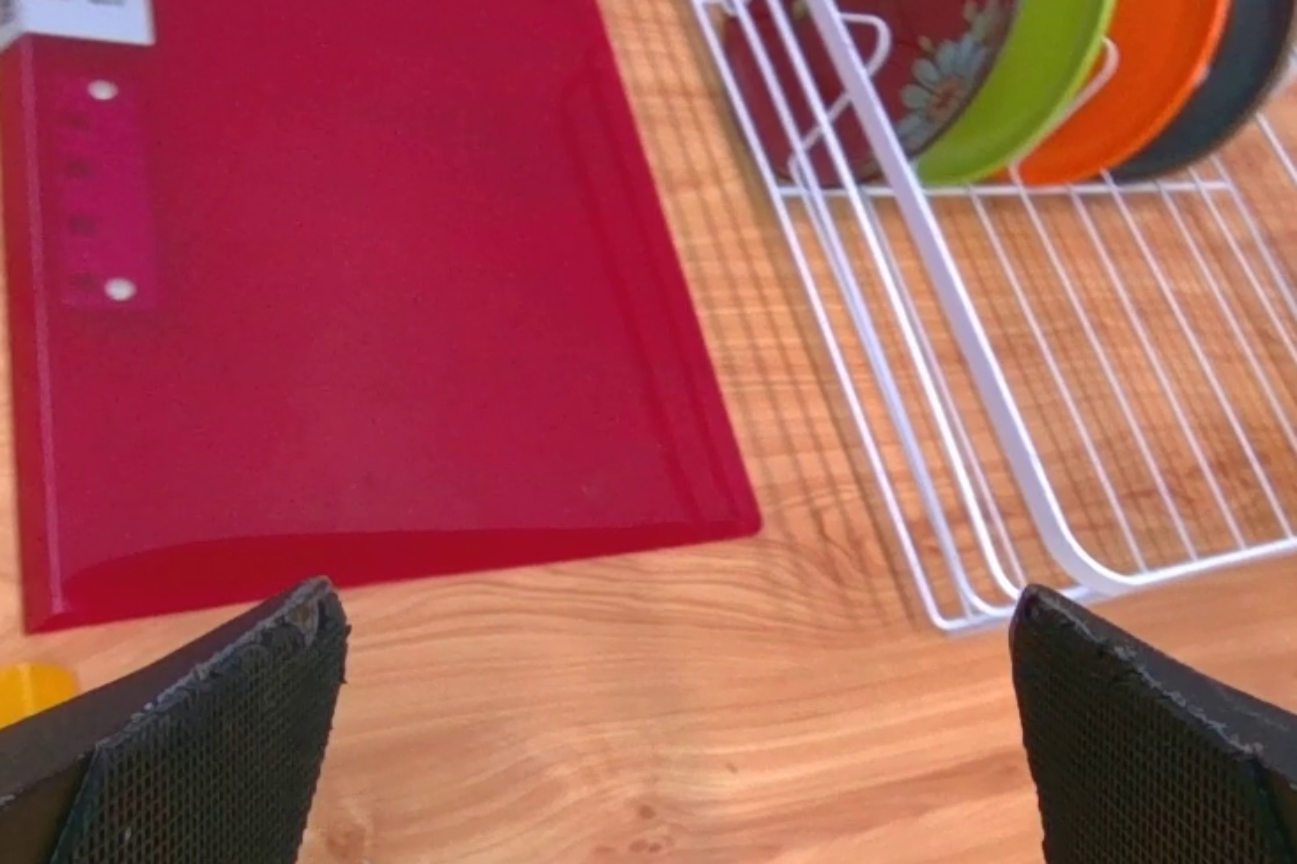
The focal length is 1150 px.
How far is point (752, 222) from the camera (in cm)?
50.0
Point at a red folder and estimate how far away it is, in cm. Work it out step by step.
Pixel: (330, 243)
Edges: (4, 248), (647, 161)
Size in pixels = sqrt((647 - 4)^2 + (248 - 161)^2) = 649 px
True size: about 24.6 cm
Distance from the camera = focal length * true size / size in pixels = 1150 * 24.6 / 649 = 43.6 cm
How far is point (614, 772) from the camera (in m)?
0.37
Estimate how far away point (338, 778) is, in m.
0.34
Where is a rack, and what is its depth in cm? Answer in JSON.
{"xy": [1126, 346], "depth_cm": 54.3}
